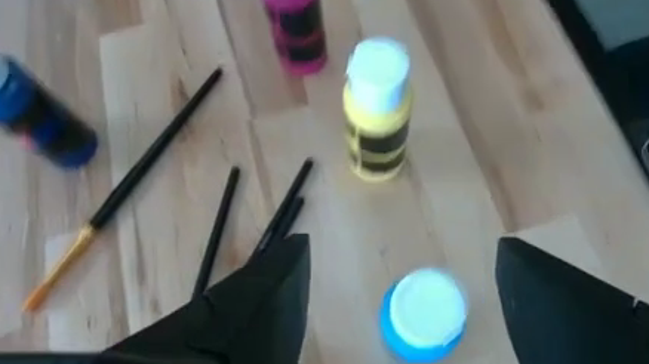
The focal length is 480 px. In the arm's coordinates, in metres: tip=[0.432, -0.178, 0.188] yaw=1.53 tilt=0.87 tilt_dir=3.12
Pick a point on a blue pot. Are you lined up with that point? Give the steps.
Blue pot: at (424, 312)
Spot straight below the gripper: (397, 332)
Error right in the picture ≈ 0.010 m
Error up in the picture ≈ 0.006 m
Picture right, in the arm's axes = (cos(yaw), sin(yaw)) = (cos(1.53), sin(1.53)) = (0.041, 0.999)
Picture up, in the arm's axes = (-sin(yaw), cos(yaw)) = (-0.999, 0.041)
Move = error right × picture right + error up × picture up = 0.010 × (0.041, 0.999) + 0.006 × (-0.999, 0.041) = (-0.006, 0.010) m
Target = tip + move = (0.432, -0.178) + (-0.006, 0.010) = (0.426, -0.168) m
Length of the move = √((-0.006)² + 0.010²) = 0.012 m
Lined up (within 0.02 m)? 0.012 < 0.02, so yes
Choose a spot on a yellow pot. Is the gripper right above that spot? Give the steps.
Yellow pot: at (377, 108)
Spot straight below the gripper: (397, 332)
Error right in the picture ≈ -0.005 m
Error up in the picture ≈ 0.099 m
Picture right, in the arm's axes = (cos(yaw), sin(yaw)) = (cos(1.53), sin(1.53)) = (0.041, 0.999)
Picture up, in the arm's axes = (-sin(yaw), cos(yaw)) = (-0.999, 0.041)
Move = error right × picture right + error up × picture up = -0.005 × (0.041, 0.999) + 0.099 × (-0.999, 0.041) = (-0.099, -0.001) m
Target = tip + move = (0.432, -0.178) + (-0.099, -0.001) = (0.333, -0.179) m
Length of the move = √((-0.099)² + (-0.001)²) = 0.099 m
Lined up (within 0.02 m)? 0.099 ≥ 0.02, so no
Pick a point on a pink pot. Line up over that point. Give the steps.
Pink pot: at (289, 2)
Spot straight below the gripper: (397, 332)
Error right in the picture ≈ -0.051 m
Error up in the picture ≈ 0.175 m
Picture right, in the arm's axes = (cos(yaw), sin(yaw)) = (cos(1.53), sin(1.53)) = (0.041, 0.999)
Picture up, in the arm's axes = (-sin(yaw), cos(yaw)) = (-0.999, 0.041)
Move = error right × picture right + error up × picture up = -0.051 × (0.041, 0.999) + 0.175 × (-0.999, 0.041) = (-0.177, -0.044) m
Target = tip + move = (0.432, -0.178) + (-0.177, -0.044) = (0.255, -0.222) m
Length of the move = √((-0.177)² + (-0.044)²) = 0.182 m
Lined up to begin with (within 0.02 m)? 0.182 ≥ 0.02, so no
